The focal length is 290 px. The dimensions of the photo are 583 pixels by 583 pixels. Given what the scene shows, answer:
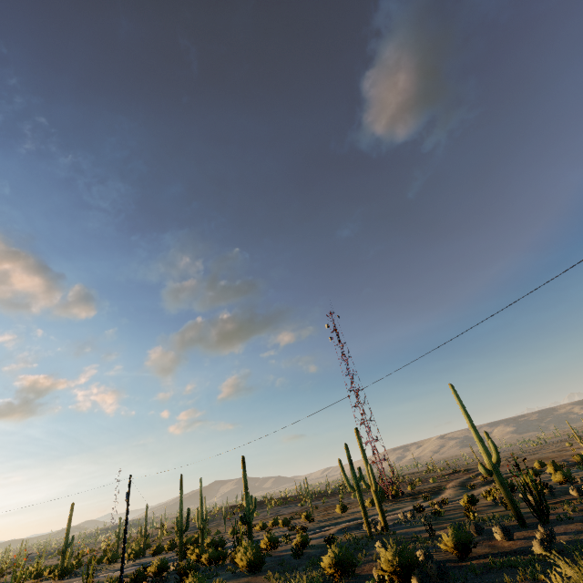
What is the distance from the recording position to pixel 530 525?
21.5 meters

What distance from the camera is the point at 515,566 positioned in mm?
13820

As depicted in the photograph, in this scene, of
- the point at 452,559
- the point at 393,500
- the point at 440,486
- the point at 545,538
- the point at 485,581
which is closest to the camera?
the point at 485,581

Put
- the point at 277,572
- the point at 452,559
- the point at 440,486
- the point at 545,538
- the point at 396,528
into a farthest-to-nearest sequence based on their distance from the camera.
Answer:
1. the point at 440,486
2. the point at 396,528
3. the point at 277,572
4. the point at 452,559
5. the point at 545,538

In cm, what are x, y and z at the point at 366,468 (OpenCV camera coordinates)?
(852, 2008, 3303)

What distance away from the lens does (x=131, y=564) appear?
1868 inches

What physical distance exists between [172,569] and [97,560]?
50403mm

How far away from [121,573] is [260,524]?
4844 cm

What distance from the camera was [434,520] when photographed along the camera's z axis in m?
30.7

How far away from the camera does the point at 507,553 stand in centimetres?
1658

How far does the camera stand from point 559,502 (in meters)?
27.1

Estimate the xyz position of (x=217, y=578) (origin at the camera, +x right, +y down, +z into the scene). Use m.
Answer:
(-5.80, 22.45, 22.77)

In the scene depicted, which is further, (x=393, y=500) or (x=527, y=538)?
(x=393, y=500)

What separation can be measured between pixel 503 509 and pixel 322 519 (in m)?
42.3

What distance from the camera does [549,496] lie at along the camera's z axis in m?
31.4

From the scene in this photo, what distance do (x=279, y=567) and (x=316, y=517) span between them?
52.3 m

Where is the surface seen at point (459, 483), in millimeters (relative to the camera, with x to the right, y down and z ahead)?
(44215, 50446, 76688)

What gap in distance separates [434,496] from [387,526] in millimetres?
41256

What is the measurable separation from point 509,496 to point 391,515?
94.1 ft

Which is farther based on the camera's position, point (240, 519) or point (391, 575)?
point (240, 519)

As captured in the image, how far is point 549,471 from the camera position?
54781 mm

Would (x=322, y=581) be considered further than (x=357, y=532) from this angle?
No

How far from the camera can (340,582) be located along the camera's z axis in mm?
16578
